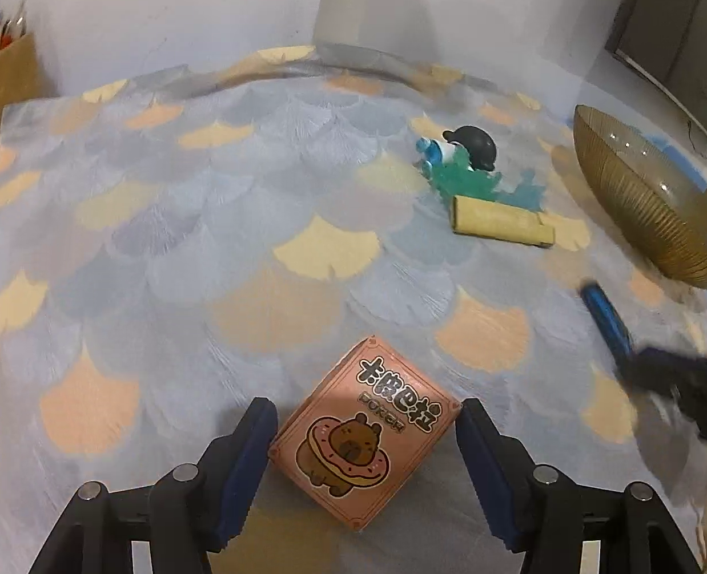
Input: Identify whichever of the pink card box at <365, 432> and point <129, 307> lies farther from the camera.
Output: Point <129, 307>.
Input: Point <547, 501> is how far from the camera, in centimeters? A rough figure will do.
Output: 6 cm.
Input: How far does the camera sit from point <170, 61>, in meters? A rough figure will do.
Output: 0.31 m.
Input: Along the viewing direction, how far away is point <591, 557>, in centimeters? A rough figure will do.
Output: 10 cm.
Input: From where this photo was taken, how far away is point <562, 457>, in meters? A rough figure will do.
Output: 0.13 m.
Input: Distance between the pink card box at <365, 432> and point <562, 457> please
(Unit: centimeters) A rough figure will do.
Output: 10 cm.
